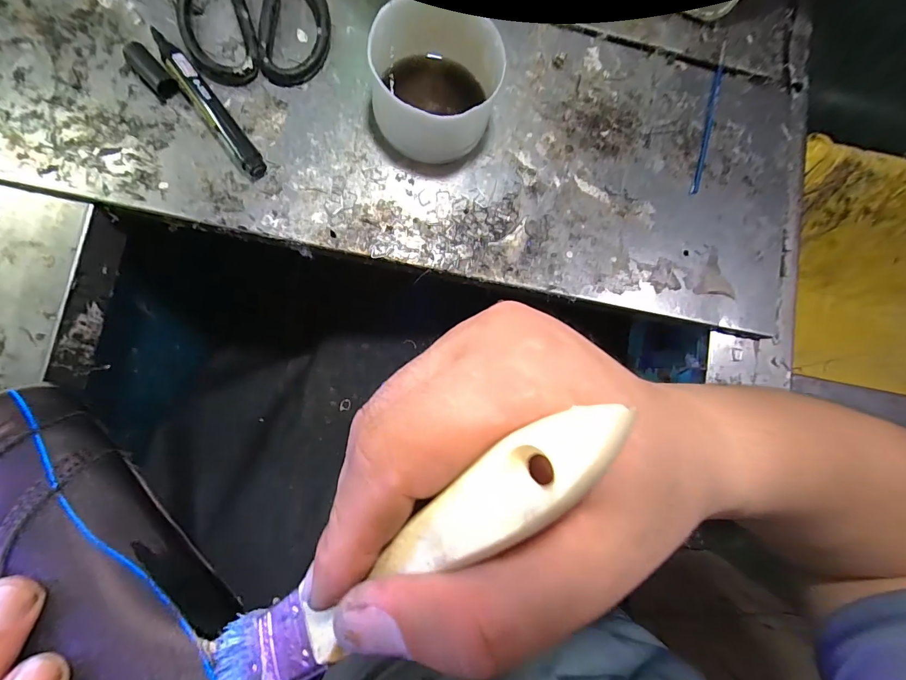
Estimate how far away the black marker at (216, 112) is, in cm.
29.4
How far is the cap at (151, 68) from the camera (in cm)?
29.1
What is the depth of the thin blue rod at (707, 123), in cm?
36.5
